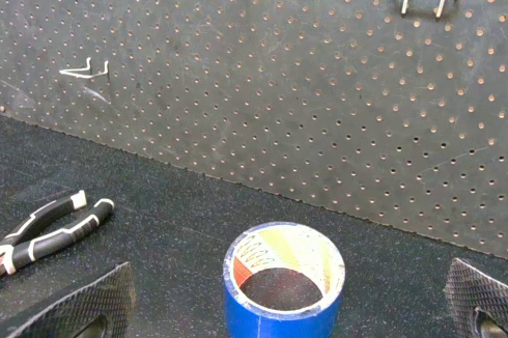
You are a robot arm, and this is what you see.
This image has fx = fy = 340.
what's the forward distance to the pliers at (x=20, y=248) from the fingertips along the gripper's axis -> 136 mm
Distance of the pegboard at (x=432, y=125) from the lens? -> 324 mm
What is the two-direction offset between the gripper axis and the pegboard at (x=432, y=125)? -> right by 131 mm; down by 50 mm
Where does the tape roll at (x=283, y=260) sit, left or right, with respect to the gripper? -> left
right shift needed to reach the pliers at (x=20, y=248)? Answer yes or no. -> no
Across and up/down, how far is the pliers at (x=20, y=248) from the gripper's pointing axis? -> left by 230 mm; down by 123 mm
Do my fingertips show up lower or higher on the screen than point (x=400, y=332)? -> higher
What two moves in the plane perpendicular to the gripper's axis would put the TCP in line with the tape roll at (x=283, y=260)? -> left by 10 mm; down by 147 mm
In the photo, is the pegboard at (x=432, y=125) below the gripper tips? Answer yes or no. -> no
